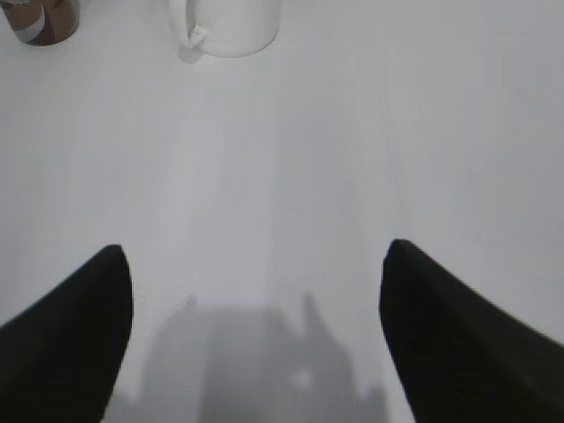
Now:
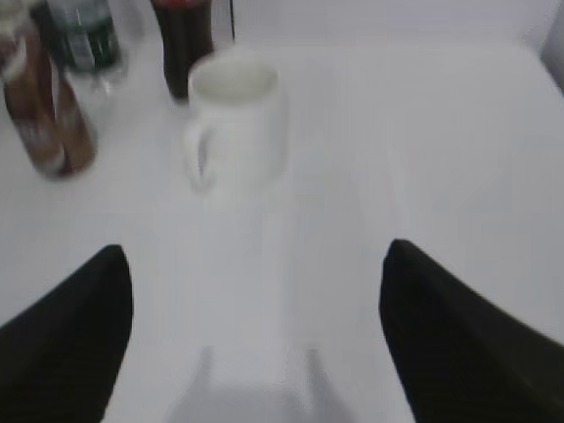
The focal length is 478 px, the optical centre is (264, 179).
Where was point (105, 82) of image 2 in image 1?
out of view
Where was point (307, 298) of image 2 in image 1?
[297, 159]
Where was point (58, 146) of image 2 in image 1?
[38, 8]
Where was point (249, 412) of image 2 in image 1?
[240, 255]
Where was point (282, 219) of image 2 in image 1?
[274, 87]
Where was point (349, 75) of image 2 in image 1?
out of view
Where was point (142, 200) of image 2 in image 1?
[129, 69]
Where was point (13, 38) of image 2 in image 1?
out of view
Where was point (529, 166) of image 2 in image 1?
[526, 38]
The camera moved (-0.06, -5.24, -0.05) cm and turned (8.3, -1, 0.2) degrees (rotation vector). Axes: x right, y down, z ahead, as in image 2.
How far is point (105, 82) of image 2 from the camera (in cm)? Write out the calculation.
Match in image 1: out of view, so can't triangulate
Estimated depth ≈ 53.1 cm
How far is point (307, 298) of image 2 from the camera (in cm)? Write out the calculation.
Match in image 1: (297, 159)
Lens distortion: small
With the camera's turn undone = (297, 159) rotated by (-8.3, 1, -0.2) degrees = (306, 228)
Shift in y = 228 − 298 = -70 px
Pixels from centre = 228 − 179 = 49 px
Depth = (focal length × move down − pixels from centre × move ahead) ÷ shift = (478 × (-5.24) − 49 × (-0.05)) ÷ (-70) = (-2504.72 − (-2.45)) ÷ (-70) = -2502.27 ÷ (-70) = 35.7 cm
